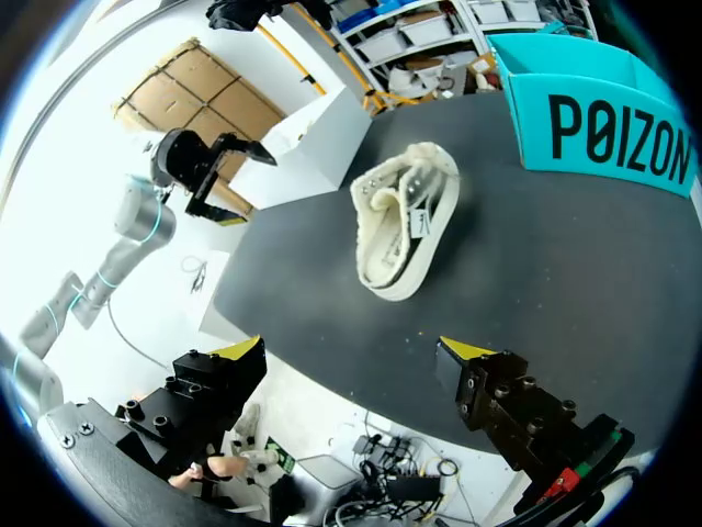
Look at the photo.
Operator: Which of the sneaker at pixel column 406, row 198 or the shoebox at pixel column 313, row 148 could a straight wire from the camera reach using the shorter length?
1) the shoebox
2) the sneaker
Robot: 2)
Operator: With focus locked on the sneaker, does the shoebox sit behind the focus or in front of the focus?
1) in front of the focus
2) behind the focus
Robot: 2)
